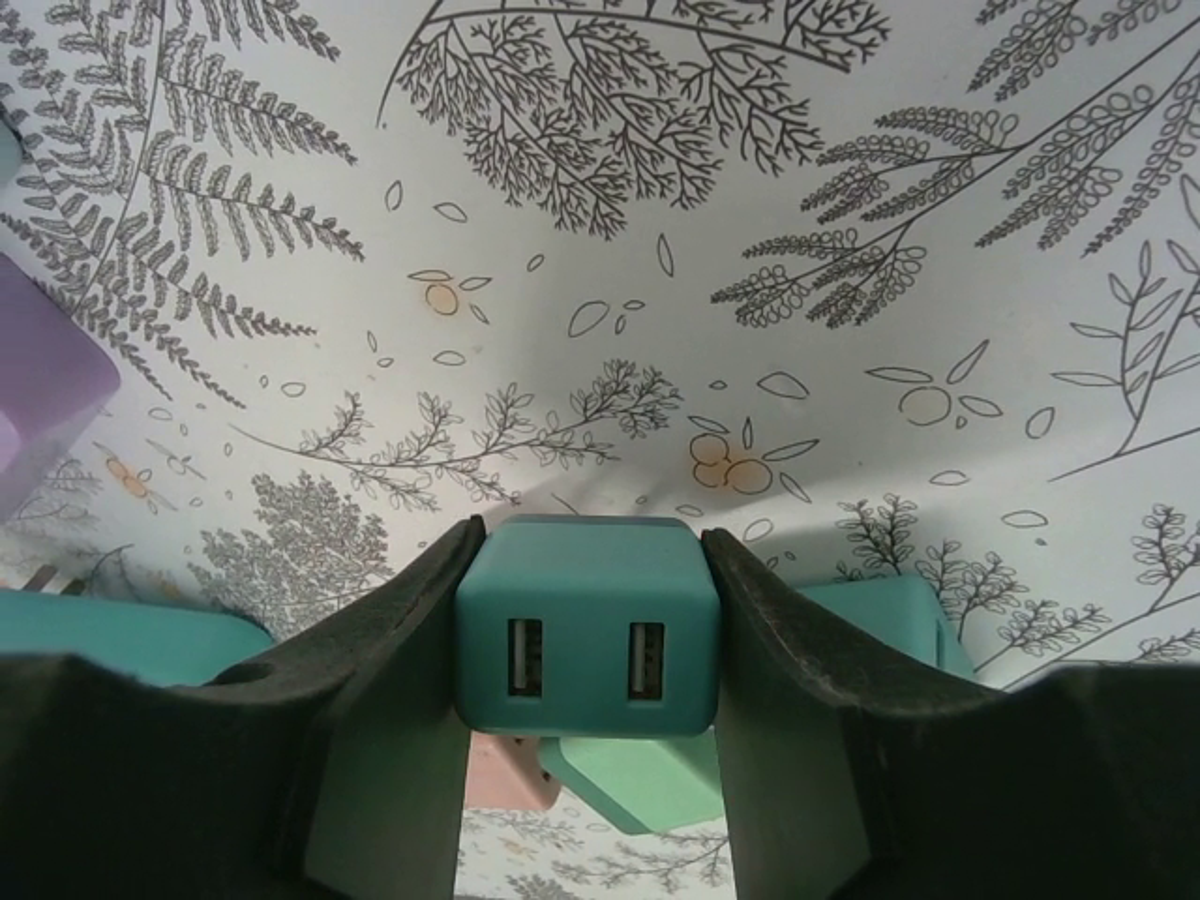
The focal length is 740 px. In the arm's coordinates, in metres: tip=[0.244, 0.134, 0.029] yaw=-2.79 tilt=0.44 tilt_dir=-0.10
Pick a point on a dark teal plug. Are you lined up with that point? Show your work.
Dark teal plug: pixel (585, 614)
Going straight down, the gripper lands at: (629, 485)
Offset right in the picture ~ 0.013 m, after correcting for the viewing angle (in raw pixels, the point is left of the landing spot)
Offset up in the picture ~ 0.021 m, after correcting for the viewing angle (in raw pixels, the point is below the landing spot)
Picture right, in the arm's axes = (cos(yaw), sin(yaw)) = (cos(-2.79), sin(-2.79)) = (-0.939, -0.344)
Picture up, in the arm's axes = (-sin(yaw), cos(yaw)) = (0.344, -0.939)
Move = offset right * picture right + offset up * picture up = 0.013 * (-0.939, -0.344) + 0.021 * (0.344, -0.939) = (-0.005, -0.024) m
Goal = tip + move = (0.244, 0.134) + (-0.005, -0.024) = (0.239, 0.110) m
Distance to move = sqrt((-0.005)**2 + (-0.024)**2) = 0.025 m
Lined up (within 0.02 m)? 0.025 >= 0.02, so no
